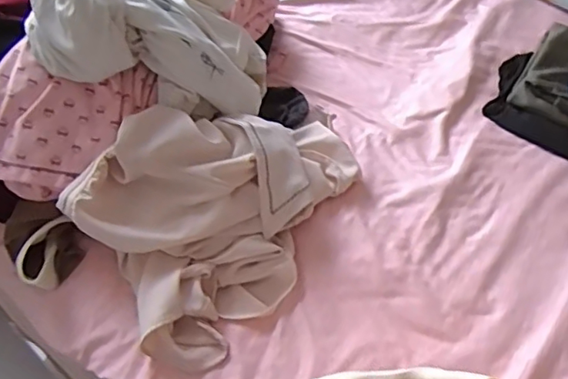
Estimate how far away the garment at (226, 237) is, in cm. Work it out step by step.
Endpoints: (330, 128), (140, 348)
True span ≈ 33.9 cm
Span in the image = sqrt((330 - 140)^2 + (348 - 128)^2) = 291 px
Focal length ≈ 560 px
Depth = focal length * true span / span in the image = 560 * 33.9 / 291 = 65.2 cm
